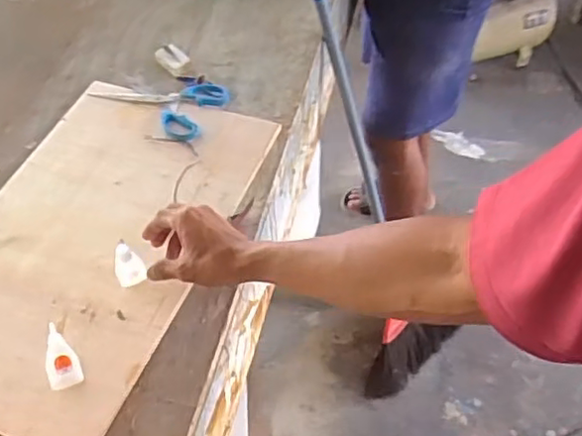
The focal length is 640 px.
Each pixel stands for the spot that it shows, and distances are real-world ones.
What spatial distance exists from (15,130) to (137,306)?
0.38 meters

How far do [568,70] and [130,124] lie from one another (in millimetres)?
1529

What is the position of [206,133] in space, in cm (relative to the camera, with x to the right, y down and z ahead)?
(-11.4, -11.3, 86.9)

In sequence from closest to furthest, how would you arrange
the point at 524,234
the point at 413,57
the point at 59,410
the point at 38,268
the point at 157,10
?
the point at 524,234, the point at 59,410, the point at 38,268, the point at 157,10, the point at 413,57

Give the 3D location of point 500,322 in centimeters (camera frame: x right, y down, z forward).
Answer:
(12.9, 6.5, 39.2)

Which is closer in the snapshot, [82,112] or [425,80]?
[82,112]

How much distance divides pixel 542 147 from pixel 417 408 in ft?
2.84

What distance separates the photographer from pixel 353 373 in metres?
1.50

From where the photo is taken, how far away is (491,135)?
73.30 inches

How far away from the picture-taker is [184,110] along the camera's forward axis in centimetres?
89.4

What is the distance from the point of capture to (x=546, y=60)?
1.98 metres

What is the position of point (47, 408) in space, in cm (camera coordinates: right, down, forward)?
(-25.0, 19.5, 62.6)

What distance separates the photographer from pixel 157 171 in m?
0.83

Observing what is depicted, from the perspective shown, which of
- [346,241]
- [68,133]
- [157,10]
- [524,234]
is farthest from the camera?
[157,10]

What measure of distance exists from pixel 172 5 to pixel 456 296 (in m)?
0.78

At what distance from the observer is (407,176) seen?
4.554 ft

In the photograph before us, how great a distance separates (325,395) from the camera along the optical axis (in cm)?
144.0

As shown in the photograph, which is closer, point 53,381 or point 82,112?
point 53,381

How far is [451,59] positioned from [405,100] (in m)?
0.11

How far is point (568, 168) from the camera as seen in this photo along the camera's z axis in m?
0.33

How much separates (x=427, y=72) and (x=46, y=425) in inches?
36.94

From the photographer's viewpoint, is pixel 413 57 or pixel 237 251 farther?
pixel 413 57

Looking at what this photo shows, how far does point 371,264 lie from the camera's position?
526 mm
